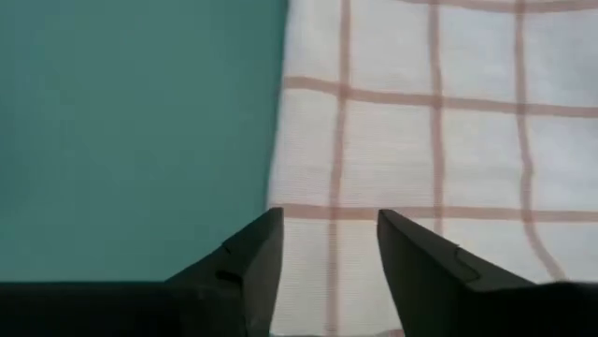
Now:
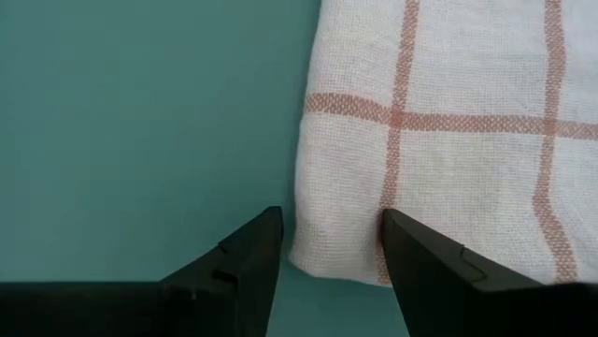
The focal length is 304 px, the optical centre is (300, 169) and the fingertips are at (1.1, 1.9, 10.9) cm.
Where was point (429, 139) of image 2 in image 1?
[358, 225]
